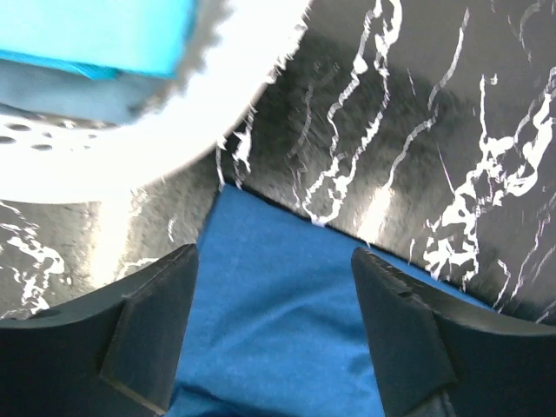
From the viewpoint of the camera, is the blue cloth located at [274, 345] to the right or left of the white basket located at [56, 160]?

Right.

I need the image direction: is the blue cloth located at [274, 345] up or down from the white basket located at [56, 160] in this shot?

Down.

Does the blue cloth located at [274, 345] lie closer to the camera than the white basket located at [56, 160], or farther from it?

Farther.

